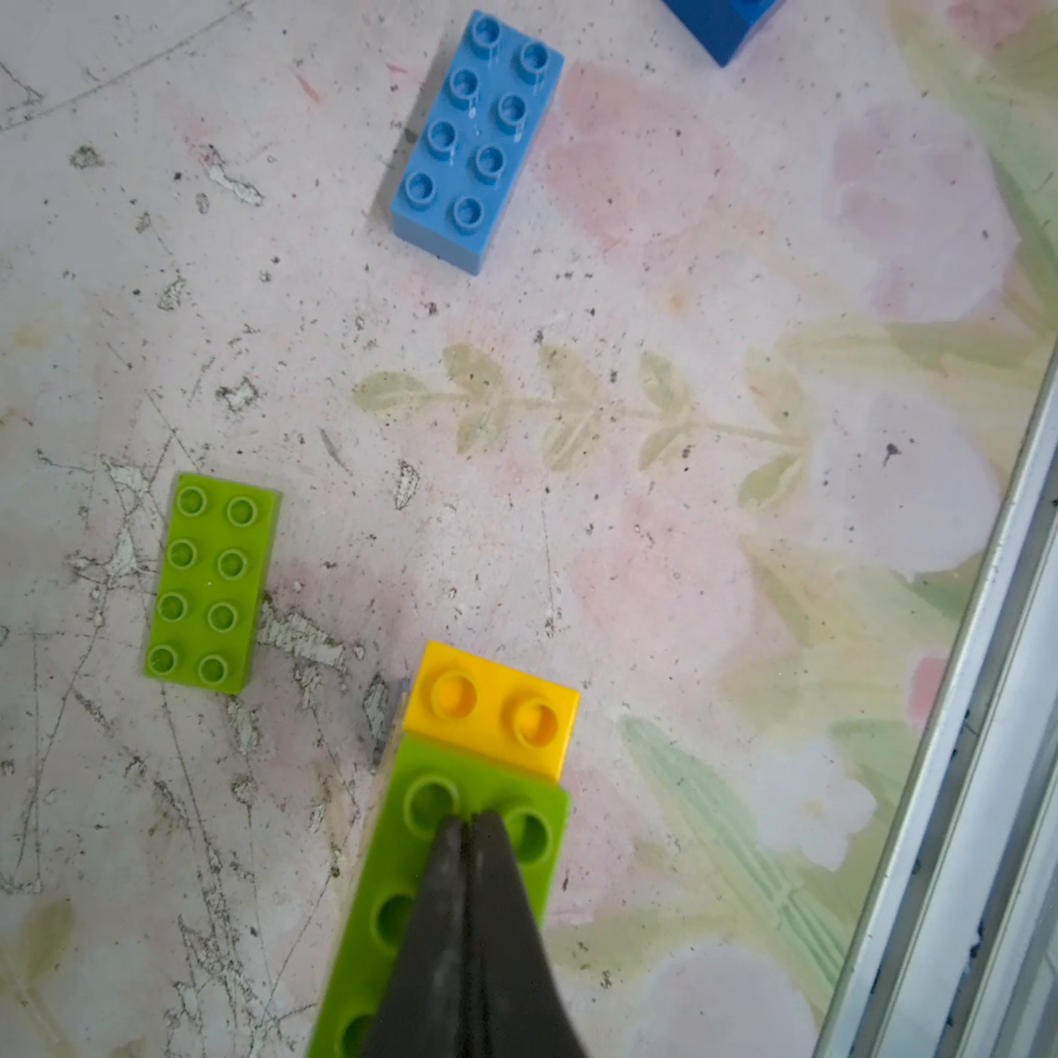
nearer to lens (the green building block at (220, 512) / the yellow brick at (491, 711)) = The yellow brick
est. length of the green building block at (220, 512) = 0.06 m
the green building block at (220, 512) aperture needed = 0.03 m
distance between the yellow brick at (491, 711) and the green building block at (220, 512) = 0.12 m
